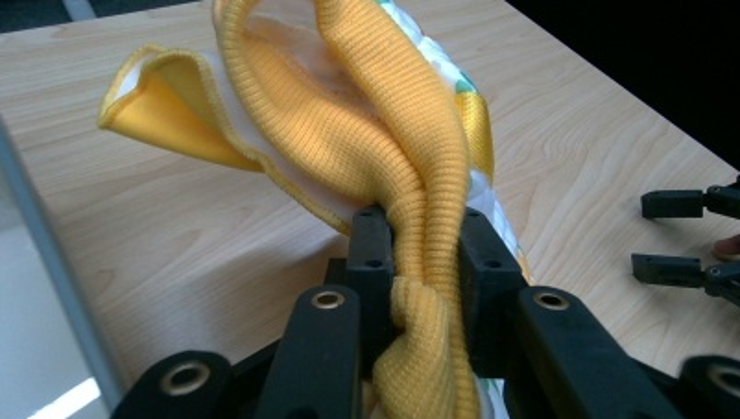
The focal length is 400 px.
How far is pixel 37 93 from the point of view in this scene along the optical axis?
28.6 centimetres

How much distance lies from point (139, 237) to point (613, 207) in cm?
35.3

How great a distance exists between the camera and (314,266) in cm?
24.9

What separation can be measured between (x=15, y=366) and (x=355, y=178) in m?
0.201

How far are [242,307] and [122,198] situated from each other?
0.107 meters

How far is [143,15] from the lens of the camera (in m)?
0.356

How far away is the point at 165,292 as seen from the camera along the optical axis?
0.736 ft

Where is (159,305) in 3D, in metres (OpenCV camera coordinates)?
(-0.115, 0.053, 0.220)

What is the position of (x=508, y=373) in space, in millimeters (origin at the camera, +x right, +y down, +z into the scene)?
(26, 31, 75)

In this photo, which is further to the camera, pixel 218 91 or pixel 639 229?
pixel 639 229

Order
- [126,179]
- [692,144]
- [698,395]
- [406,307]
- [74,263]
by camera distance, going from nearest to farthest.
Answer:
[698,395] < [406,307] < [74,263] < [126,179] < [692,144]

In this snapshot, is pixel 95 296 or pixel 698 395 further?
pixel 95 296

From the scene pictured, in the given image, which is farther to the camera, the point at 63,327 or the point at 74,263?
the point at 74,263

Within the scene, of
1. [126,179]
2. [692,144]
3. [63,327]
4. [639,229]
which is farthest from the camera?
[692,144]

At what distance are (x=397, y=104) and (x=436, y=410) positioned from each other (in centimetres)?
6.6

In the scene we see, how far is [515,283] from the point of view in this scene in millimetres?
76

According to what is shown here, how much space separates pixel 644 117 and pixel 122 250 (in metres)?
0.486

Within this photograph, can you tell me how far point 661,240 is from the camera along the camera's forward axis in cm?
31.9

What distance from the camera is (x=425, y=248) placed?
92mm

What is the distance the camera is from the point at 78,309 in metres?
0.129

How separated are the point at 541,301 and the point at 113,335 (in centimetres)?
21.9

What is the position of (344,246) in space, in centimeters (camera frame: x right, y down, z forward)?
(-1.7, 2.4, 26.2)

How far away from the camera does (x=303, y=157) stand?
0.335ft
